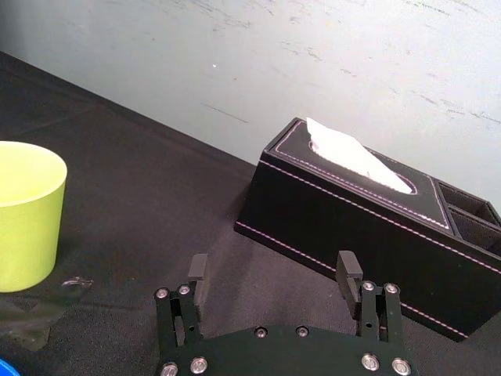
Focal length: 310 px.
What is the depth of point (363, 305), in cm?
14.8
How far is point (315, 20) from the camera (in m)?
0.559
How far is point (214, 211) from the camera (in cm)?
33.2
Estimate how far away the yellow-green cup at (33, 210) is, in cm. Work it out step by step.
True span ≈ 9.3 cm
Edge pixels: (33, 145), (33, 284)
Apparent span = 284 - 145 = 139 px
Depth = focal length * true span / apparent span = 310 * 9.3 / 139 = 20.7 cm
